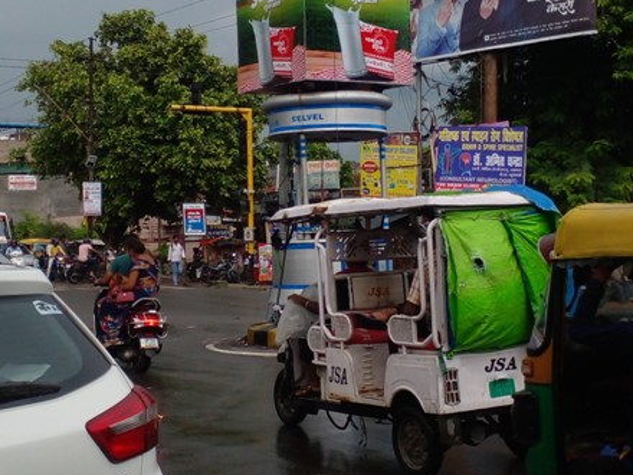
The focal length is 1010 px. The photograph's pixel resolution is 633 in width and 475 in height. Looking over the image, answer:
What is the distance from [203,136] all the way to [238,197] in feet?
10.8

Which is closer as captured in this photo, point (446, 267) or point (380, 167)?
point (446, 267)

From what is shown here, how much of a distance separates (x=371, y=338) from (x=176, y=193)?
30.6 meters

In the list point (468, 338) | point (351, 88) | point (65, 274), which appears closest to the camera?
point (468, 338)

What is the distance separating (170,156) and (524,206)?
30584mm

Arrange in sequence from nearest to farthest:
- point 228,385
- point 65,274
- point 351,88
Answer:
point 228,385
point 351,88
point 65,274

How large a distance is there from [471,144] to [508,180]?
1.07m

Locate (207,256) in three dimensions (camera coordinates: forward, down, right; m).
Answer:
(36.06, 0.66, -3.87)

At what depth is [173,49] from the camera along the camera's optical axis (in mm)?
38833

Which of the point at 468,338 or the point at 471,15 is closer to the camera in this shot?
the point at 468,338

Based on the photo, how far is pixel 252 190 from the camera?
116ft

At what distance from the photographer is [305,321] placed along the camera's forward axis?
901cm

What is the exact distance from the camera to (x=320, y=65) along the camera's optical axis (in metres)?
22.3

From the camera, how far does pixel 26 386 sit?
10.5 feet

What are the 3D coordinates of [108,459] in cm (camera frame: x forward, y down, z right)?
(327, 70, -66)

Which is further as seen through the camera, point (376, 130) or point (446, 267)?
point (376, 130)

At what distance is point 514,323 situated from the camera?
25.1 feet

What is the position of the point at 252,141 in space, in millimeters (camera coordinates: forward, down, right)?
(37297, -3559, -2381)

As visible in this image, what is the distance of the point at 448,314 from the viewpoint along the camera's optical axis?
24.4 ft

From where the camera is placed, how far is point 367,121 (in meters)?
22.9

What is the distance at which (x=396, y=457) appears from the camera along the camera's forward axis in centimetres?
817

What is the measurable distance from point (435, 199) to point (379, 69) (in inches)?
630

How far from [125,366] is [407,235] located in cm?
561
